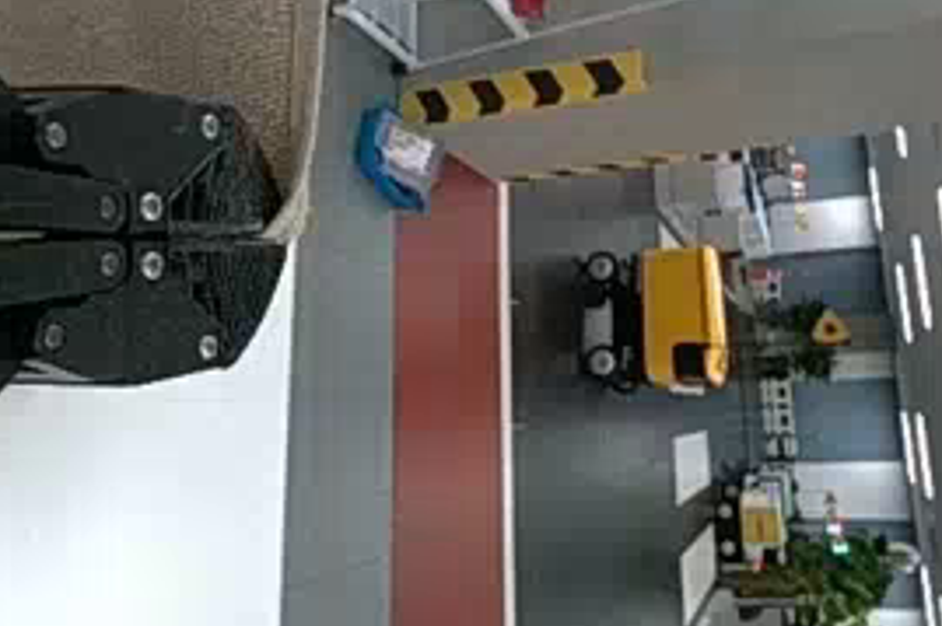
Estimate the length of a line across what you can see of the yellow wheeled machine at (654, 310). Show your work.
Actual size ~ 73.7 cm
Edge pixels: (654, 250), (654, 386)
Apparent size = 386 - 250 = 136 px
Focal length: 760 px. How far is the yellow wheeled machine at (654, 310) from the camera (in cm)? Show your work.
Depth = focal length * actual size / apparent size = 760 * 73.7 / 136 = 411.9 cm
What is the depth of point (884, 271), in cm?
1405.0
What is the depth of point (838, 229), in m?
14.432
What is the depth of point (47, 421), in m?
0.408
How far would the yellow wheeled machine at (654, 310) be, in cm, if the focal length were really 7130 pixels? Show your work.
Depth = focal length * actual size / apparent size = 7130 * 73.7 / 136 = 3863.8 cm
